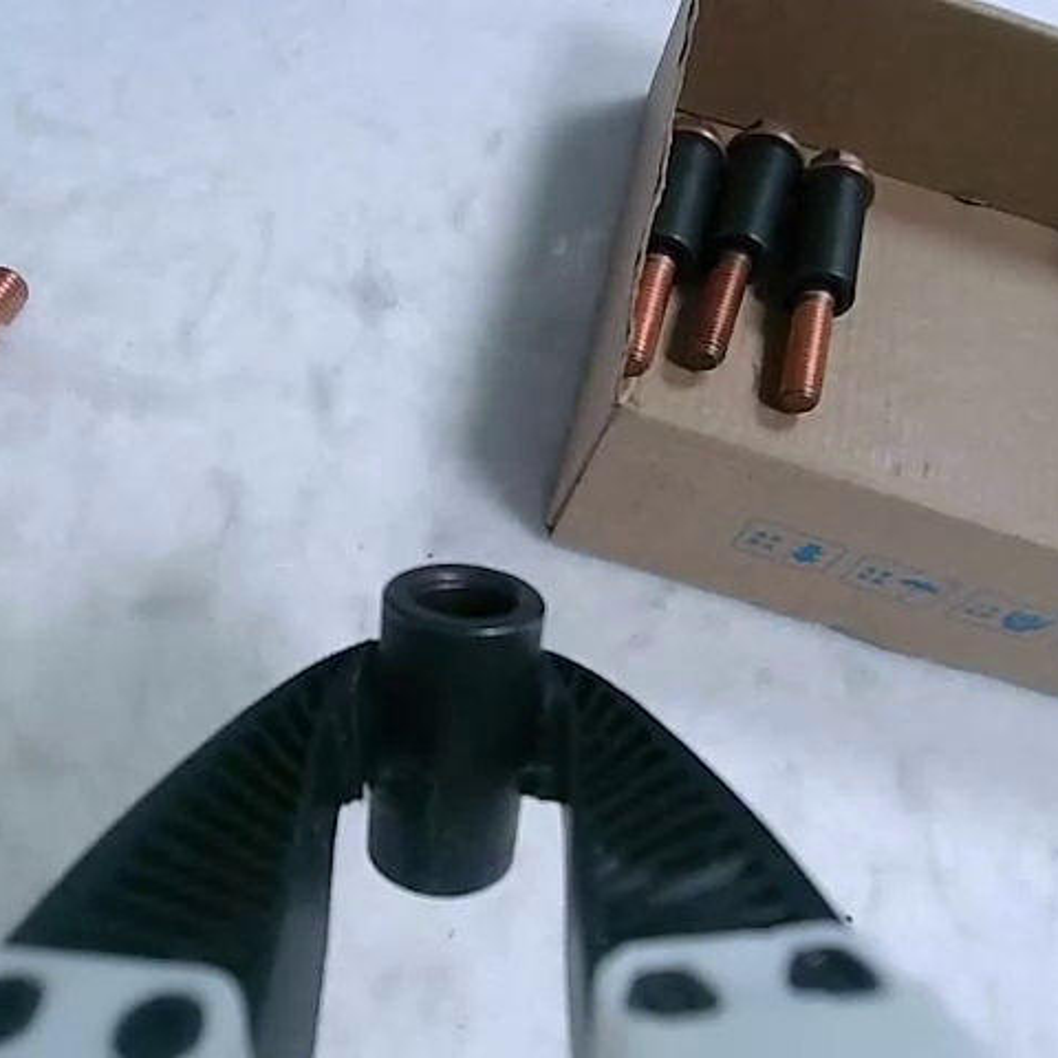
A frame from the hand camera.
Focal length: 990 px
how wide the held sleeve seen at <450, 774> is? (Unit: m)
About 0.021 m.
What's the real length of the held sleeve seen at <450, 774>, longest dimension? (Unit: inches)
About 1.6 in.
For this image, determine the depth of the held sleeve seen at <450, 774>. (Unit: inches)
About 4.7 in.
